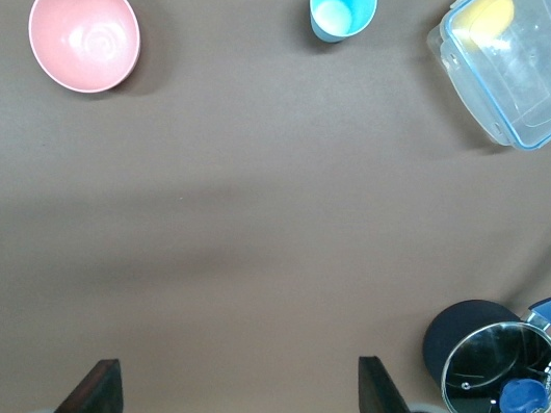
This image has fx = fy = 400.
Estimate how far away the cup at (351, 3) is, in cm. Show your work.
True span ≈ 8.4 cm
Endpoints: (310, 3), (376, 3)
Span in the image = 376 - 310 = 66 px
Depth = focal length × true span / span in the image = 400 × 8.4 / 66 = 50.9 cm
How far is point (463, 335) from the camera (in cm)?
55.2
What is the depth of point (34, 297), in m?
0.620
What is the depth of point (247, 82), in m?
0.556
